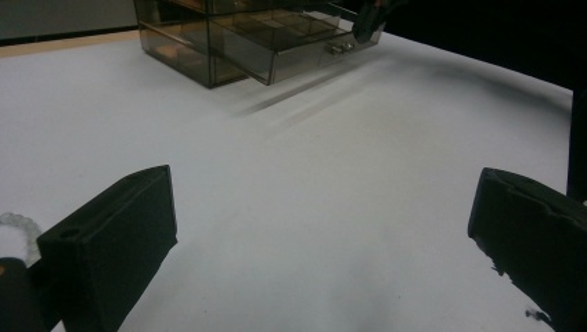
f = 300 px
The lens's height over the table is 14.3 cm.
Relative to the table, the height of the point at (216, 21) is 6.6 cm.
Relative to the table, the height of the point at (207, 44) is 4.6 cm.
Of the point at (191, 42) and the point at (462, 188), the point at (462, 188) is lower.
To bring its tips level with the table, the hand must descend 7.0 cm.
